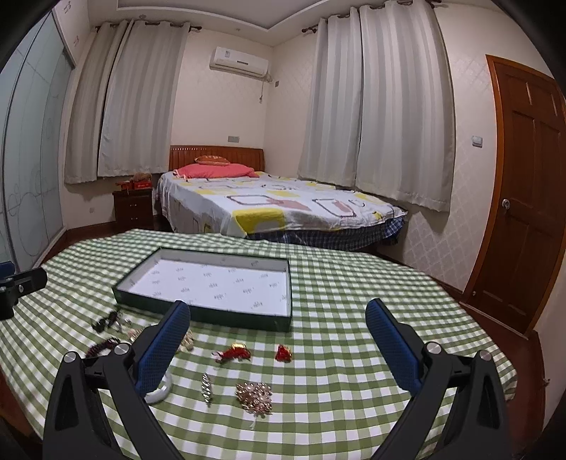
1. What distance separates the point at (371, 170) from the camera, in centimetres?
I'd say 170.2 cm.
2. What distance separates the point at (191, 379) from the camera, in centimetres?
I'd say 22.1 cm.
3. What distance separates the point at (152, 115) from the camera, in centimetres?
I'd say 193.3 cm.
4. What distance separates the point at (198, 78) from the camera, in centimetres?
I'd say 212.7 cm.
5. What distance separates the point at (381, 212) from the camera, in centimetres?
I'd say 137.0 cm.
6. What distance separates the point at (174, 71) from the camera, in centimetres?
I'd say 181.2 cm.
